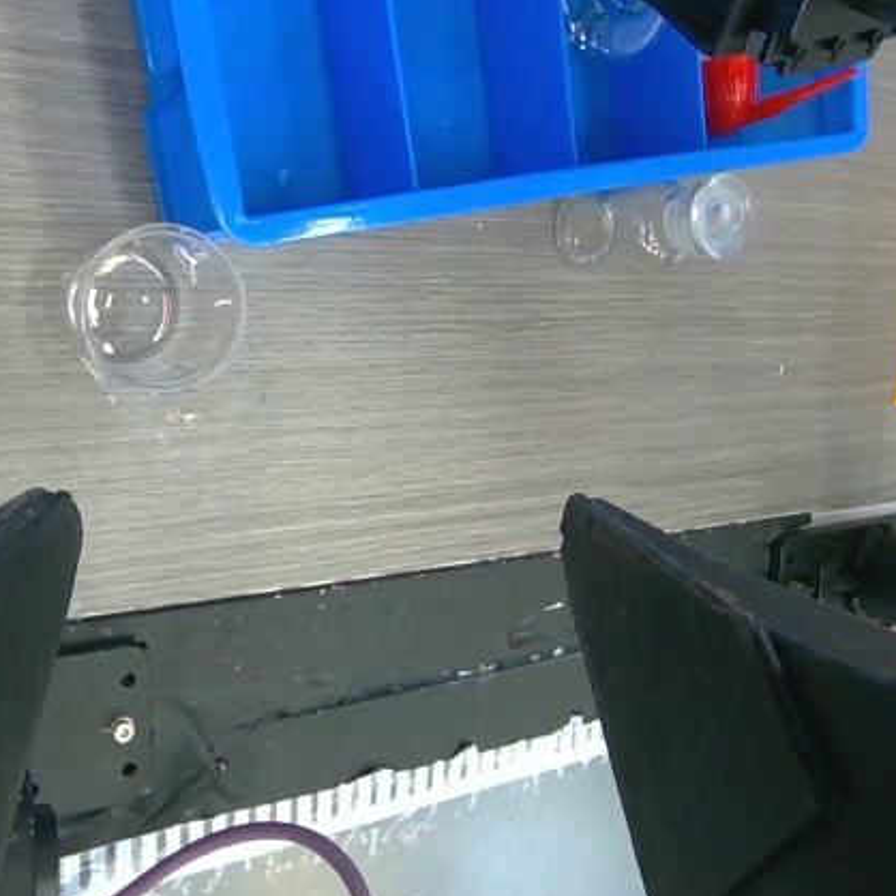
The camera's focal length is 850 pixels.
Sideways move to line up with the blue divided bin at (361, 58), please. I need it in mm.
right 16

Side offset from my fingertips to the red nozzle? I need it in mm.
right 207

Find the distance between the red nozzle and the camera. I need it in mm. Digits only.
424

